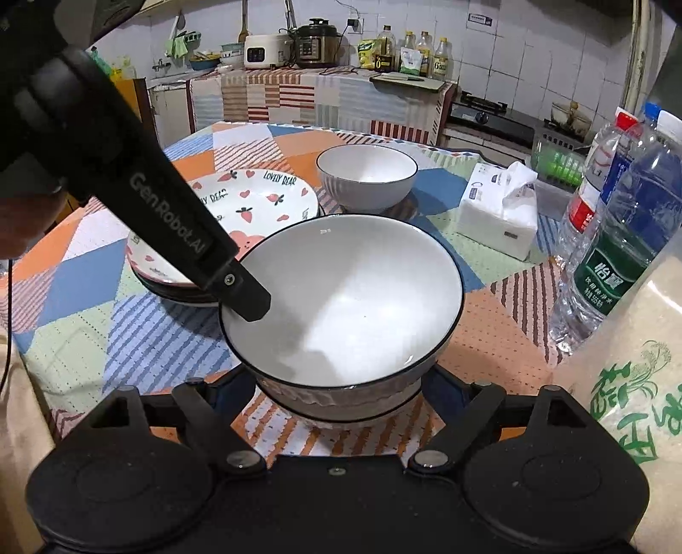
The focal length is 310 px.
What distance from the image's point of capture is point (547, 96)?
1.076m

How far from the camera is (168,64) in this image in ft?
5.460

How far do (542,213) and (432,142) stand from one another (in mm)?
916

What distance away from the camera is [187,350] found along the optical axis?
0.790 ft

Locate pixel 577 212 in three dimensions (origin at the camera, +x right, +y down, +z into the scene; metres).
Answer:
(0.271, -0.094, 0.271)

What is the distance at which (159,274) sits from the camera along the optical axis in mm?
252

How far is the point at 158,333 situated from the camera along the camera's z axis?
0.251m

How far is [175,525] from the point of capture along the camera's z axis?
0.036 m

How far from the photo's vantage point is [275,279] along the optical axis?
6.70 inches

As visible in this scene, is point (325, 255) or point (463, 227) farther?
point (463, 227)

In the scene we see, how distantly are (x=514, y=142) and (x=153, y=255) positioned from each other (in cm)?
133.4

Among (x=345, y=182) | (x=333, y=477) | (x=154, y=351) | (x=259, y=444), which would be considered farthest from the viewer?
(x=345, y=182)

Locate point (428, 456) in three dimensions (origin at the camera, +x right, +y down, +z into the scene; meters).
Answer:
(0.019, 0.033, 0.057)

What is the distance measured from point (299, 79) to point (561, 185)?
123.8cm

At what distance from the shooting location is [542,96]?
3.572 ft

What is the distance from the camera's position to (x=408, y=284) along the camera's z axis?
0.545 ft

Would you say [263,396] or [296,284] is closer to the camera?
[296,284]

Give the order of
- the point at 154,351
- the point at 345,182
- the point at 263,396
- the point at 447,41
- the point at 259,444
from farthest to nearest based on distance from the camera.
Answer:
the point at 447,41 → the point at 345,182 → the point at 154,351 → the point at 263,396 → the point at 259,444

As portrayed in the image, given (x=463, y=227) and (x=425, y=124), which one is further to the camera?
(x=425, y=124)

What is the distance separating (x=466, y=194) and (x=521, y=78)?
1.435m

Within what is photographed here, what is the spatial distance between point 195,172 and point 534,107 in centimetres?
158.6

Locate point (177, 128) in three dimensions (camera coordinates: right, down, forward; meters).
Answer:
(-0.966, -1.022, 1.572)

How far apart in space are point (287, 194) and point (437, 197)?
20.6cm
